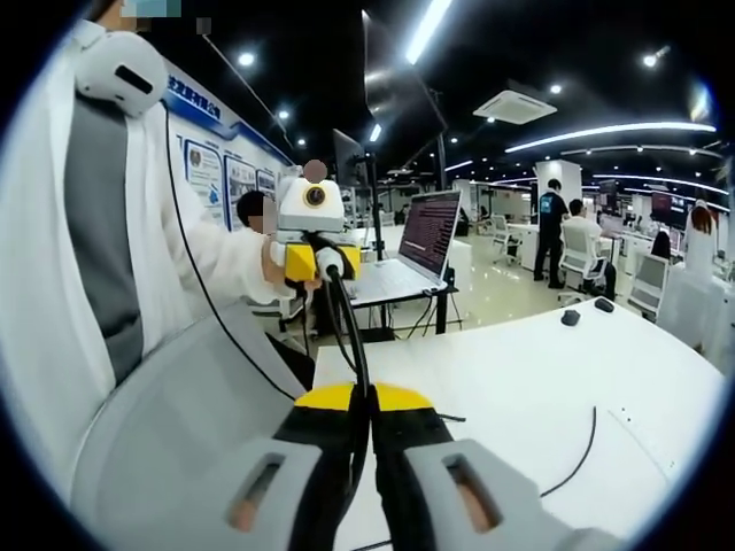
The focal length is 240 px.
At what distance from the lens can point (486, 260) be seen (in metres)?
4.482

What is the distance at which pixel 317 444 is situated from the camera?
61mm

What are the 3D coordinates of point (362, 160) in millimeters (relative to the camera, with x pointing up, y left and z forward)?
(854, 33, 1630)

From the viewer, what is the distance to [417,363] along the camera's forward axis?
531 millimetres

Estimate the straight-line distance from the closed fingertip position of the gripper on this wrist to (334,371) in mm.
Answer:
434

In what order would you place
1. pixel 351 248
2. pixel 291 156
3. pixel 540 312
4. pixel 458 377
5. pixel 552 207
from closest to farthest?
pixel 351 248, pixel 458 377, pixel 540 312, pixel 552 207, pixel 291 156

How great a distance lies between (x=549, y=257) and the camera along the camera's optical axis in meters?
2.954

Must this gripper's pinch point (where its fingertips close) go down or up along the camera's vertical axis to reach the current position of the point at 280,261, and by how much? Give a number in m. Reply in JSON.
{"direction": "up", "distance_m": 0.076}

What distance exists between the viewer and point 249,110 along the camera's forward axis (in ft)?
8.419

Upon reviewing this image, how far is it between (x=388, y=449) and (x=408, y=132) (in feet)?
2.232

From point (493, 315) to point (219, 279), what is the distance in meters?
2.575

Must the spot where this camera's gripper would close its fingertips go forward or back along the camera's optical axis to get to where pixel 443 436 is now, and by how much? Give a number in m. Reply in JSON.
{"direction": "back", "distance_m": 0.063}

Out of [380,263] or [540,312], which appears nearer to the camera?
[380,263]

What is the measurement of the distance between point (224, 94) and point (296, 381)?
3.295 m

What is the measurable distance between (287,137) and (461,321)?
14.237ft

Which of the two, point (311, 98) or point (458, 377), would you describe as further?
point (311, 98)

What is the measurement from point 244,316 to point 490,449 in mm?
472

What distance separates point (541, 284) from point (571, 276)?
554mm

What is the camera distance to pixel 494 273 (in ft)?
12.054

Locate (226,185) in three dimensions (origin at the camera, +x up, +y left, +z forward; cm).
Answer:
(104.3, 159.4, 229.2)

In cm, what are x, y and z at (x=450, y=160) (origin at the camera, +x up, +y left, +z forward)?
(269.5, -193.6, 490.0)

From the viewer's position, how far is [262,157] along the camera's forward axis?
10.790 feet

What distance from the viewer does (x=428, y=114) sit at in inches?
15.74

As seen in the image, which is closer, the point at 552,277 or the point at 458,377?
the point at 458,377

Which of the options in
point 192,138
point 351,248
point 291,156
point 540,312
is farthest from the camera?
point 291,156

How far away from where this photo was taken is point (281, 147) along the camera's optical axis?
12.777 ft

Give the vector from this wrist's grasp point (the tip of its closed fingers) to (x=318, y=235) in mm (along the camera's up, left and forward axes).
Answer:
(108, 59, 144)
